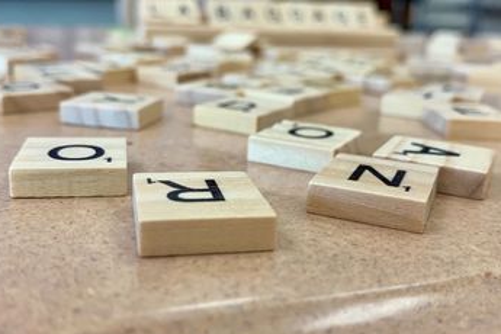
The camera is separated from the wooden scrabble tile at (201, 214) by 5.4 inches.
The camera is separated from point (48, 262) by 5.4 inches.
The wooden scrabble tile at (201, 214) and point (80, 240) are 0.7 inches apart.
